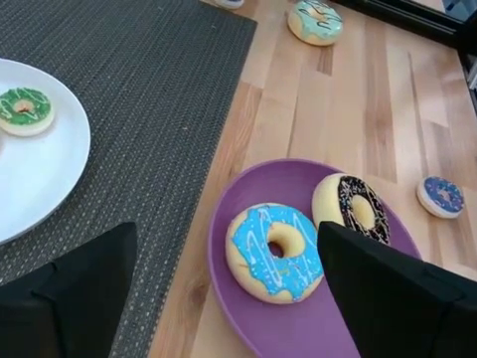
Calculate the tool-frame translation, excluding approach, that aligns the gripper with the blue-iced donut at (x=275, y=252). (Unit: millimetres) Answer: 51 right / 88 down
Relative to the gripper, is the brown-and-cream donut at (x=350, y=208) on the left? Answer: No.
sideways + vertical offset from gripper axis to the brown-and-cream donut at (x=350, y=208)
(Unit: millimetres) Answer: 114 right / 56 down
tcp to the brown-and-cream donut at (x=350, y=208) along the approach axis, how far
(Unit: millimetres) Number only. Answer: 149
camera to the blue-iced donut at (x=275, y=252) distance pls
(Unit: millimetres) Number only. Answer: 265
